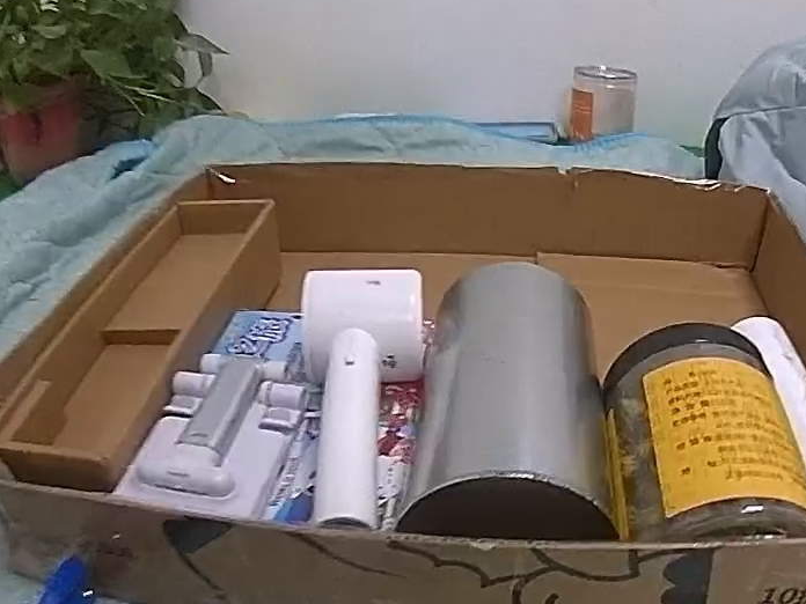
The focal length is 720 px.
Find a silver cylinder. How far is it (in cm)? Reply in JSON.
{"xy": [508, 402], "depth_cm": 27.0}
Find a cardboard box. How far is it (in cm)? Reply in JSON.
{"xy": [792, 598], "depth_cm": 22.4}
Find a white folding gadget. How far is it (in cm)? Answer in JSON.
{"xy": [213, 431], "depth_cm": 31.3}
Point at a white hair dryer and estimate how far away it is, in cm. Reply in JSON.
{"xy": [352, 413], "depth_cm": 29.4}
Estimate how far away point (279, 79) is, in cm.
94.4
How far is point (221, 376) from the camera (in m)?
0.341
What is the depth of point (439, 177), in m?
0.510
